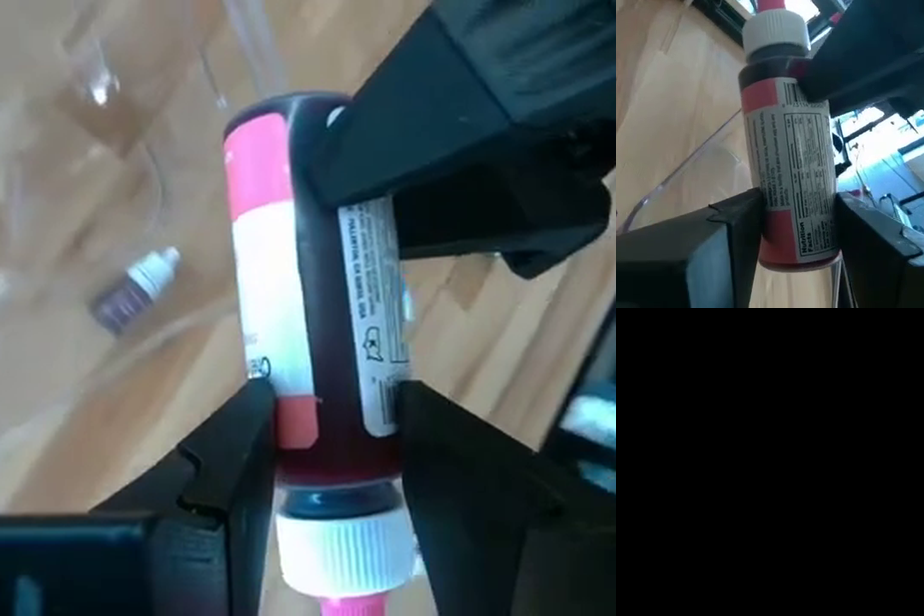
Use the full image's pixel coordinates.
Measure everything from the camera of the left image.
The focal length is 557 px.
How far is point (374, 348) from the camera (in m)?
0.102
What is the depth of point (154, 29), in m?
0.246
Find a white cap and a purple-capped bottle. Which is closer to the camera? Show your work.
White cap: at (346, 553), depth ~ 9.8 cm
Purple-capped bottle: at (130, 291), depth ~ 25.3 cm
Depths: 9.8 < 25.3
Closer: white cap
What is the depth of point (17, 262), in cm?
23.3
